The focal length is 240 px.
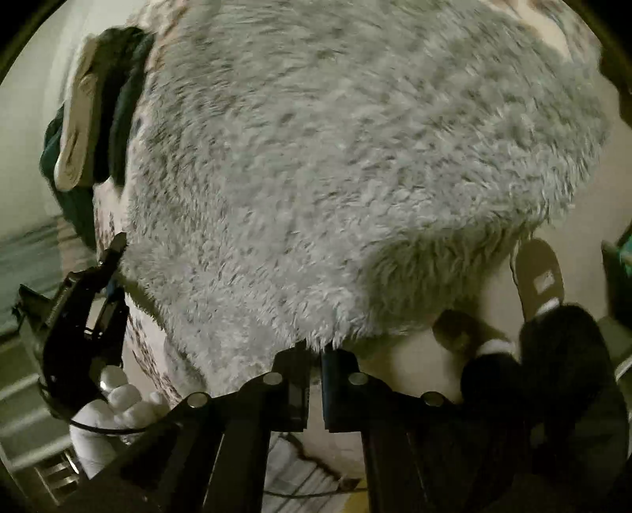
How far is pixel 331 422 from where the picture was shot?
0.207 feet

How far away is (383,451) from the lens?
0.145 feet

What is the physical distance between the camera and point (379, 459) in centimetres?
4.2

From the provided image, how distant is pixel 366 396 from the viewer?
0.065m

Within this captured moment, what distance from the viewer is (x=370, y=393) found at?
0.219 ft
